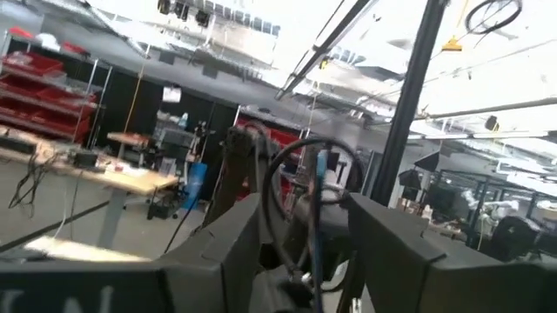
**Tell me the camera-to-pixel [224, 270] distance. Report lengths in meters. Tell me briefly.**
Its depth is about 0.06 meters.

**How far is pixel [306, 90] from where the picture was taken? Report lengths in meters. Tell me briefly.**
Estimated at 4.79 meters.

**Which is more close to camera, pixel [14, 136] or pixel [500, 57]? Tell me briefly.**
Pixel [14, 136] is closer.

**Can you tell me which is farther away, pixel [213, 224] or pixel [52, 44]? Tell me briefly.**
Pixel [52, 44], I'd say.

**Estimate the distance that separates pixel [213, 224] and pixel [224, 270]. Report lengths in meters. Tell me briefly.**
0.02 meters

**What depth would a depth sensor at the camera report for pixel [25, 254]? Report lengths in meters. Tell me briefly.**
Somewhere near 0.59 meters.

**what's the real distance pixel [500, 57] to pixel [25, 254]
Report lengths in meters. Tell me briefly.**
Close to 3.87 meters.

